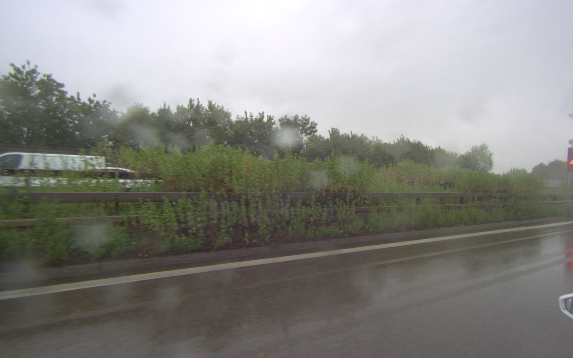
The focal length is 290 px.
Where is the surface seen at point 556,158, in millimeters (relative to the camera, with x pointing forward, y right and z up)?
(21502, 19596, 1586)

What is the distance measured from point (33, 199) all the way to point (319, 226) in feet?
18.5

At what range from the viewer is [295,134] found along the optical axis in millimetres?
32747

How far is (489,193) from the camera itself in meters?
12.3

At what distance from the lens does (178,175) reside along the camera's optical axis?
21.3 ft

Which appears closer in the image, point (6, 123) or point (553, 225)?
point (553, 225)

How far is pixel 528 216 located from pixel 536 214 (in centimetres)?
171

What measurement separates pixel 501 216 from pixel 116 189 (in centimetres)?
1387

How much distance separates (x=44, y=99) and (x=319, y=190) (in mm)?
29472

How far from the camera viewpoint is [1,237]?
448 cm

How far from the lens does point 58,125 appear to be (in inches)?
922

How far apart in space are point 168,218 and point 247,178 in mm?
1929

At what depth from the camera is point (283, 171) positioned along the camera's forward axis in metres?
7.15

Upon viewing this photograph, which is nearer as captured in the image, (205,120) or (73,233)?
(73,233)

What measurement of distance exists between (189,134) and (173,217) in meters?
22.3

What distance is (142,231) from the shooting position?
5.66 metres

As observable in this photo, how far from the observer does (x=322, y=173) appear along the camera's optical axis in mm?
7730

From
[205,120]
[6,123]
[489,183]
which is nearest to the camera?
[489,183]

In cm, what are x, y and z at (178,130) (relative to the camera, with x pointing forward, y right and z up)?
(2941, -1105, 487)

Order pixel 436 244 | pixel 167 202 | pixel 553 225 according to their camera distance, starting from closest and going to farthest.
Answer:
pixel 167 202 < pixel 436 244 < pixel 553 225

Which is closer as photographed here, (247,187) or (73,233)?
(73,233)

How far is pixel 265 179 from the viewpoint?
6.98m

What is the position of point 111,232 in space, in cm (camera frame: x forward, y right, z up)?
(517, -311, -87)
